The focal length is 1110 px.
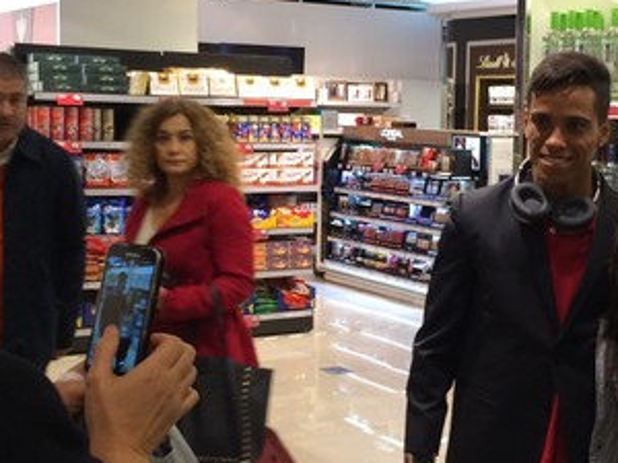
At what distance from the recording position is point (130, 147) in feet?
13.8

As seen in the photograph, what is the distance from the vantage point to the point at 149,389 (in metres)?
1.12

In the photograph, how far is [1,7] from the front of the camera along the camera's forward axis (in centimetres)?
1371

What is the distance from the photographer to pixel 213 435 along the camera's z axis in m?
3.50

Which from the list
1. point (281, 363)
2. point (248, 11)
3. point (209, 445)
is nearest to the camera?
point (209, 445)

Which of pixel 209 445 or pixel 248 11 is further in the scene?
pixel 248 11

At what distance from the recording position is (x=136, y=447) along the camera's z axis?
1080 mm

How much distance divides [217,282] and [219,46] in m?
11.5

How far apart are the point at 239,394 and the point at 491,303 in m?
1.32

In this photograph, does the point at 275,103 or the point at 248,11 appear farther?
the point at 248,11

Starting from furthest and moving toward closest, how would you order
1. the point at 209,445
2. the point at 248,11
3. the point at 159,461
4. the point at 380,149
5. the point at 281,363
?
the point at 248,11
the point at 380,149
the point at 281,363
the point at 209,445
the point at 159,461

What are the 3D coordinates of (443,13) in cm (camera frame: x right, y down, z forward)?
(193, -312, 1592)

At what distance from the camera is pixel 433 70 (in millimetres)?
16445

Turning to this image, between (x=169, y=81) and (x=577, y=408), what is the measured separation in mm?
6366

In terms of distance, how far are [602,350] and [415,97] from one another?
14.3m

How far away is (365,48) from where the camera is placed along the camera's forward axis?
52.6 feet

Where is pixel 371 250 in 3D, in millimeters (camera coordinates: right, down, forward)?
(612, 181, 10780)

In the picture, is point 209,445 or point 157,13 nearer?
point 209,445

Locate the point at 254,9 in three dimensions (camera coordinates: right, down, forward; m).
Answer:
(-0.72, -2.99, 15.25)

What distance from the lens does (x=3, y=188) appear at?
3332mm

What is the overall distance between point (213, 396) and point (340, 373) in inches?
156

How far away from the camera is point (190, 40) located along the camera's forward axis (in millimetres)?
11846

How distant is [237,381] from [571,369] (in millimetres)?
1436
